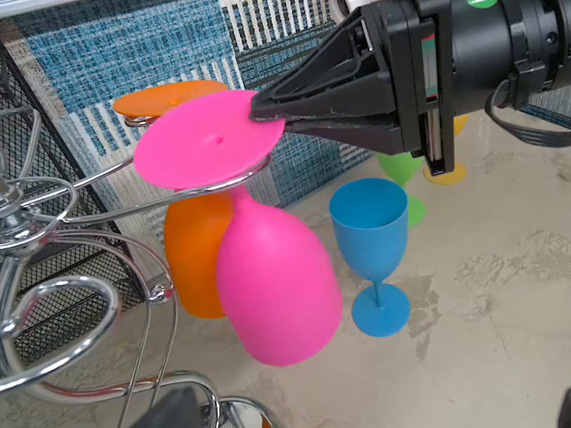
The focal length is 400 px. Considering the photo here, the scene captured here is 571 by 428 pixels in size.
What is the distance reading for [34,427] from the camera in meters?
0.535

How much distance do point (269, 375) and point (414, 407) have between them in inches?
6.70

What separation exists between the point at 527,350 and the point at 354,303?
215mm

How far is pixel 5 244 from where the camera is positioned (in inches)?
8.51

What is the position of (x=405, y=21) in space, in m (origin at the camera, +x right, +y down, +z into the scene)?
(0.048, -0.072, 0.148)

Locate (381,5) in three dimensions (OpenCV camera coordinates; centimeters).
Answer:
(4.0, -8.2, 15.7)

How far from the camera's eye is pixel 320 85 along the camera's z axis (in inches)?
7.67

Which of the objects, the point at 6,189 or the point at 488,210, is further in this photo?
the point at 488,210

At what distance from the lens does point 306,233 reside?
0.273 metres

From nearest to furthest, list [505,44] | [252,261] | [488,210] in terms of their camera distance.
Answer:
[505,44], [252,261], [488,210]

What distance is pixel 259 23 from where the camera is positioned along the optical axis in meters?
0.583

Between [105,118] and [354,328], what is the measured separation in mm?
397

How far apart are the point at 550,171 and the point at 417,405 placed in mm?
449

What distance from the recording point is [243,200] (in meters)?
0.257

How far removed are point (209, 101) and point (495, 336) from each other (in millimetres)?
400

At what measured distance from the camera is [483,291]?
1.570 ft

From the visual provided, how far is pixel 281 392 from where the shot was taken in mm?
468

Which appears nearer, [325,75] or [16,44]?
[325,75]

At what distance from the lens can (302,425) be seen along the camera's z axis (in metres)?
0.436

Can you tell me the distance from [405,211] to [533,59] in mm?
230

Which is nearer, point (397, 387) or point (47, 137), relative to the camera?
point (397, 387)

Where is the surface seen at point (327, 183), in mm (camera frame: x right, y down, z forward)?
(84, -57, 769)

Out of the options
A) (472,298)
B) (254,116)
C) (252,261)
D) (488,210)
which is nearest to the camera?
(254,116)
